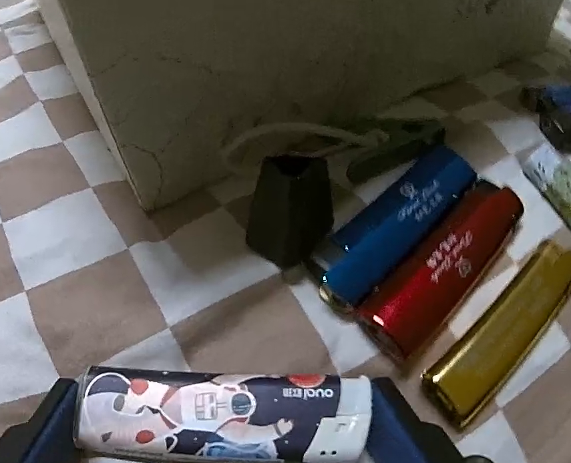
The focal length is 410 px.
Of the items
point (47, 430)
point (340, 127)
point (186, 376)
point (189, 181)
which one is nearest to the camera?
point (47, 430)

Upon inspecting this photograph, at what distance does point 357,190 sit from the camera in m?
0.15

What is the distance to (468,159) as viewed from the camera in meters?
0.16

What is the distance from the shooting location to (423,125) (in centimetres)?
15.8

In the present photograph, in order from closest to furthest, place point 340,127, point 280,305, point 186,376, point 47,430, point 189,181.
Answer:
point 47,430 → point 186,376 → point 280,305 → point 189,181 → point 340,127

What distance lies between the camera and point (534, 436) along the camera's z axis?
4.02 inches

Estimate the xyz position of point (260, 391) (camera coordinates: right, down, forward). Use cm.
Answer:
(-0.6, 4.0, 9.8)

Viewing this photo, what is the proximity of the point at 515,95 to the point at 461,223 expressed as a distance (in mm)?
123

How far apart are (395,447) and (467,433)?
0.110ft

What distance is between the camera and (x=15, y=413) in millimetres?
92

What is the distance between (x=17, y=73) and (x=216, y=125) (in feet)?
0.51

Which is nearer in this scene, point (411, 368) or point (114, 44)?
point (114, 44)

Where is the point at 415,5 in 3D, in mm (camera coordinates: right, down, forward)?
(53, -87, 136)

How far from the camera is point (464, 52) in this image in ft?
0.60

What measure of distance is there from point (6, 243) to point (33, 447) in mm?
89

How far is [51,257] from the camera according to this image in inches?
4.96

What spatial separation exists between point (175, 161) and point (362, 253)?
0.223ft

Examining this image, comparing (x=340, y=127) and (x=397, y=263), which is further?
(x=340, y=127)

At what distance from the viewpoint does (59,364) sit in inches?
4.06

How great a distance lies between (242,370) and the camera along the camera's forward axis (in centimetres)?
11.0

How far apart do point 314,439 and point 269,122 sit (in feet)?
0.35

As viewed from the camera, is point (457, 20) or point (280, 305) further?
point (457, 20)

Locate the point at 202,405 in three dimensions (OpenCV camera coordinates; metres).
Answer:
(-0.020, 0.044, 0.095)
